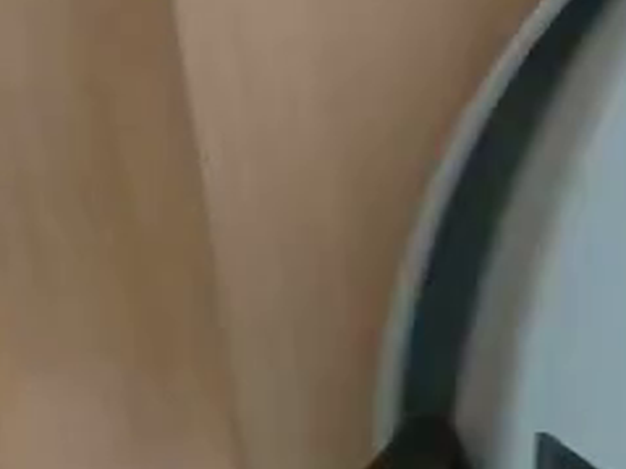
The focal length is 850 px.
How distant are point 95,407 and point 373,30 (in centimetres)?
17.9

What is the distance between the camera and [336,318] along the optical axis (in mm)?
141

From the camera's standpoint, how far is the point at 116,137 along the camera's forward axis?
0.887 feet

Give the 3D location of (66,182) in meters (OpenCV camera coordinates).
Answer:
(-0.073, -0.015, 0.267)

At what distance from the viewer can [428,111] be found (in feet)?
0.463

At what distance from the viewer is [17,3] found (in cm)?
25.9

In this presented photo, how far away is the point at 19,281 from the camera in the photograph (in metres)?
0.264

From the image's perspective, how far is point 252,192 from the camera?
13.5 centimetres

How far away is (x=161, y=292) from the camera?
278 millimetres

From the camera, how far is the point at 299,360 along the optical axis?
0.140 meters

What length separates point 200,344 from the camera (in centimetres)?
28.3

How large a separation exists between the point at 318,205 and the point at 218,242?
0.055 feet

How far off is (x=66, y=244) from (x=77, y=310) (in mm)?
20

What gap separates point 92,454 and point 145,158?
95mm

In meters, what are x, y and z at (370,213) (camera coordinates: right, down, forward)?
(0.010, -0.003, 0.141)

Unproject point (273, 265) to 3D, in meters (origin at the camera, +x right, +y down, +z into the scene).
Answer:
(-0.006, 0.005, 0.137)
